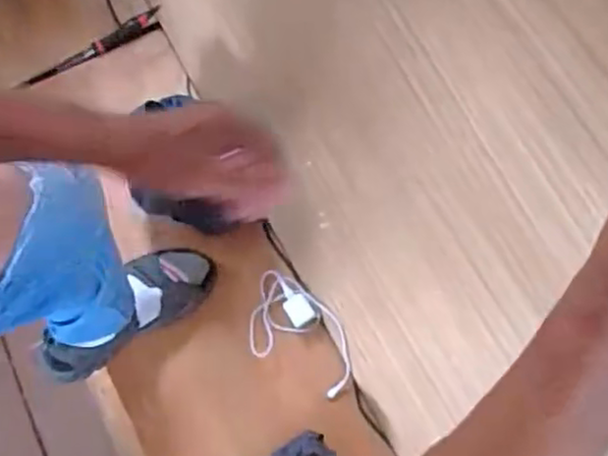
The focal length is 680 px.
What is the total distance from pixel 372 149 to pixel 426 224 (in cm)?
12.4

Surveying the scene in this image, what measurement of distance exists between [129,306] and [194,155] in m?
0.493

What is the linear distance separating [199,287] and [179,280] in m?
0.033

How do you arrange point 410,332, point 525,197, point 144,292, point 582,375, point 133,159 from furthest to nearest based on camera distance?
1. point 144,292
2. point 410,332
3. point 525,197
4. point 133,159
5. point 582,375

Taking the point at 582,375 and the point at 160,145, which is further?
the point at 160,145

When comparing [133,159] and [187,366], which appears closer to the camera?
[133,159]

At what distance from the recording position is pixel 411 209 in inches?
32.46

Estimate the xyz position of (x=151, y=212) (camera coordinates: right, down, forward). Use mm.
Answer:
(-239, -24, 1061)

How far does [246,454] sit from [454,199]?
0.529m

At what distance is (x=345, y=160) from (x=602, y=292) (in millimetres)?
643

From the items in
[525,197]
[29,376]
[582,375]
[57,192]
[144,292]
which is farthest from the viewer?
[29,376]

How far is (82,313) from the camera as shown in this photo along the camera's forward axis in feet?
2.757

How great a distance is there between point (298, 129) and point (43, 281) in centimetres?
53.5

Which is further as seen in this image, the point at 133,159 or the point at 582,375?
the point at 133,159

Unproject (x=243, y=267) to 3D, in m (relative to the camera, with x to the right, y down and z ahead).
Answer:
(-0.098, 0.064, 1.090)

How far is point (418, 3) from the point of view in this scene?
714mm

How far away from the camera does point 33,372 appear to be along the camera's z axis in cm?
129.5

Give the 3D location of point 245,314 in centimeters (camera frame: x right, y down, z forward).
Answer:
(-9.4, 13.8, 107.8)

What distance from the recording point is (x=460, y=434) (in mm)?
303

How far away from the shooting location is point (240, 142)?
47.8cm

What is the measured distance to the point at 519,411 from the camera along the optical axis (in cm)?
29.4

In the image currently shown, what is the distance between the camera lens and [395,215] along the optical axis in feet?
2.803

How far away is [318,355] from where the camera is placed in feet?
3.433
